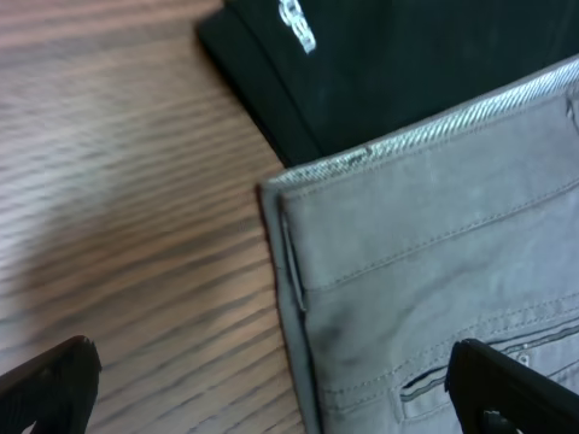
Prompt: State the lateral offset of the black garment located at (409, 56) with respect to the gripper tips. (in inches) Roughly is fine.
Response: Roughly 2 in to the right for the black garment.

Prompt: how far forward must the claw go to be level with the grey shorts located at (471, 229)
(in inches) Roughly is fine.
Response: Roughly 3 in.

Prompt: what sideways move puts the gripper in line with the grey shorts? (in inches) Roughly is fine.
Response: About 3 in to the right.

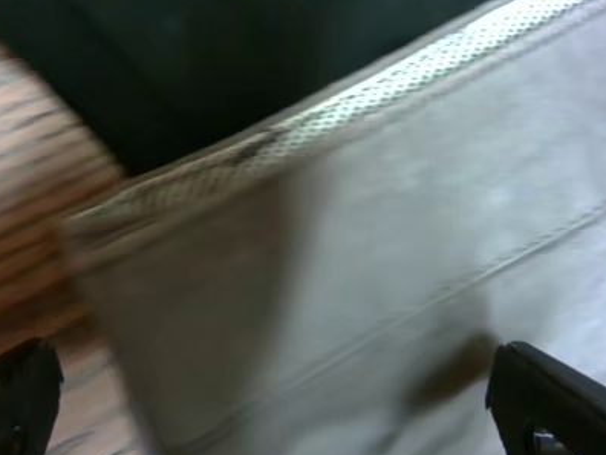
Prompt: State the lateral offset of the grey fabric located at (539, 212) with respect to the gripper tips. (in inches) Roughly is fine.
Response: Roughly 2 in to the right for the grey fabric.

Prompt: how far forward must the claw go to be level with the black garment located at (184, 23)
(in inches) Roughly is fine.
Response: Roughly 1 in.

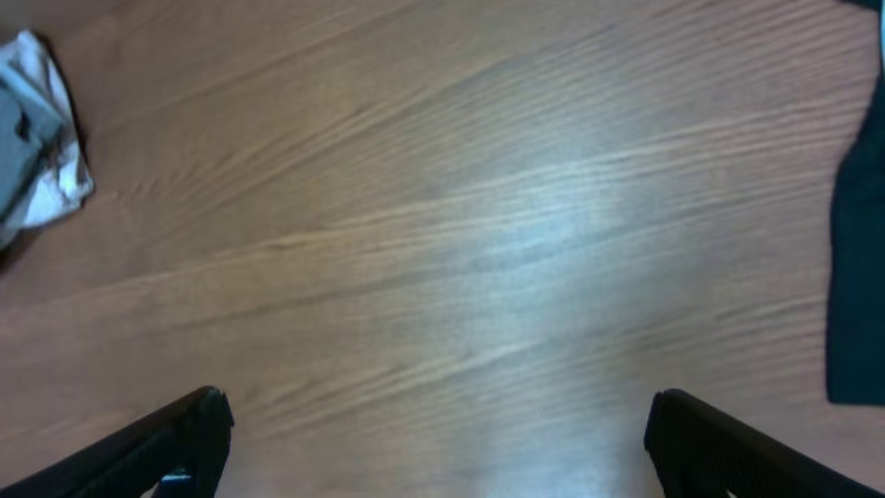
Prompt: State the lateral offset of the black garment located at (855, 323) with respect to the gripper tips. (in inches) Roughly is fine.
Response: Roughly 13 in to the right for the black garment located at (855, 323).

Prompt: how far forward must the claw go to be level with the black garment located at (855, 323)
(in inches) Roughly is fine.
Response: Roughly 9 in.

